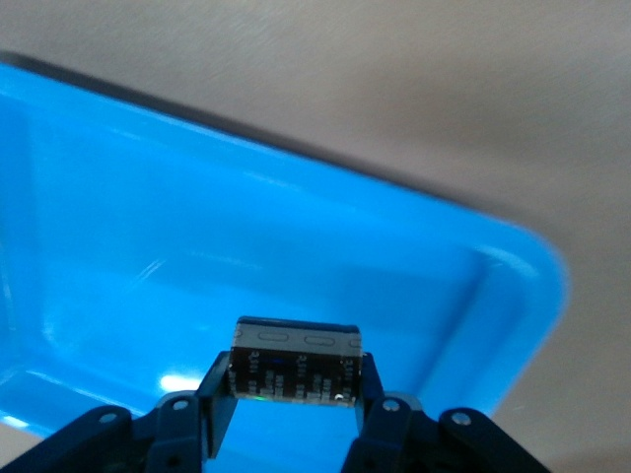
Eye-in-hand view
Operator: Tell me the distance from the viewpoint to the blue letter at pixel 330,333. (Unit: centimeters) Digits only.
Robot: Not in the image.
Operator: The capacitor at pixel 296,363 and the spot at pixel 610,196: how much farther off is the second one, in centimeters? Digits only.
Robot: 3.9
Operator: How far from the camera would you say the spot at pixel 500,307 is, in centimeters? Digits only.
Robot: 17.9
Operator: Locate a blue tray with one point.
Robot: 128,246
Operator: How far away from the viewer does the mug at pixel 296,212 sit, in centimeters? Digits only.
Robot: Not in frame.
